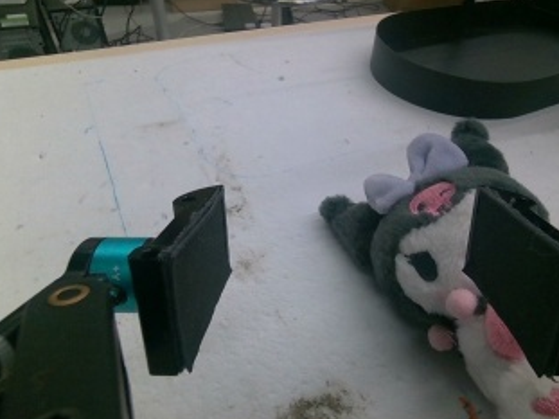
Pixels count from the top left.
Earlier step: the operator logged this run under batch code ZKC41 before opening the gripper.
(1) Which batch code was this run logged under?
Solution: The run was logged under batch code ZKC41.
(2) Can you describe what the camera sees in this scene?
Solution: A black gripper with two flat jaws is held over a whitish, stained work surface. A dark grey and white stuffed character with a lilac bow and a pink skull emblem lies on the right, partly hidden by one jaw. A round black tray sits behind it, and some equipment and cables are visible in the background.
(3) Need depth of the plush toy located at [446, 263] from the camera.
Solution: 5.3 inches.
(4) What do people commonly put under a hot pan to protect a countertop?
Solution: A trivet
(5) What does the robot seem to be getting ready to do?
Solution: Probably pick up the stuffed character
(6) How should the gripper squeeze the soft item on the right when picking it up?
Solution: Gently but firmly, around its body
